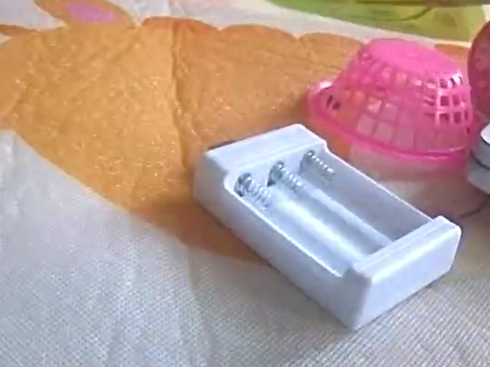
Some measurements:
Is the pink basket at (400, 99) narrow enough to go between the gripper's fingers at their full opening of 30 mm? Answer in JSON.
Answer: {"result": false}
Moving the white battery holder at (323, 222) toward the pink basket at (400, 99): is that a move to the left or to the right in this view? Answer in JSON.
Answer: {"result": "right"}
